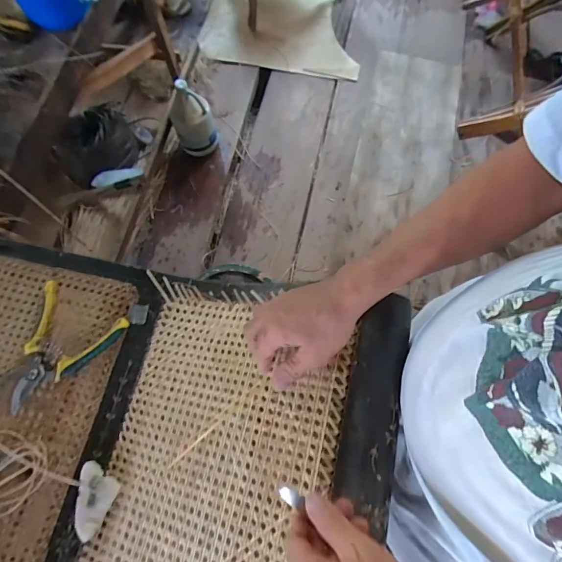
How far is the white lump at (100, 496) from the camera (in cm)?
47.6
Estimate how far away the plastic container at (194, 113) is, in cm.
142.8
